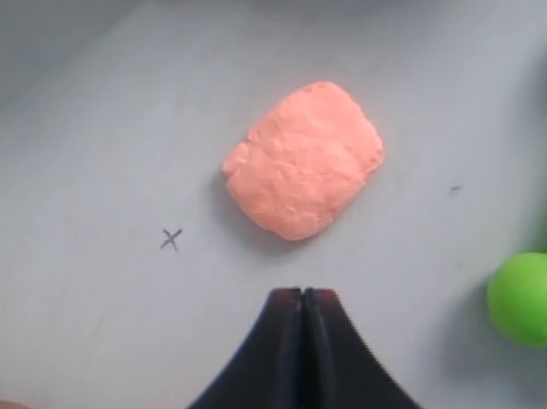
What's the distance to the spot at pixel (327, 274) from the camera position? Reply in plain English.
=> Along the camera's viewing axis, the spot at pixel (327, 274) is 214 mm out.
Is the spot at pixel (124, 100) in excess of 90 mm from the lens? Write 1 for yes and 0 for no.
=> 1
How far is the spot at pixel (442, 18) from me, looking through this camera? Reply in plain English.
=> The spot at pixel (442, 18) appears at a camera distance of 200 mm.
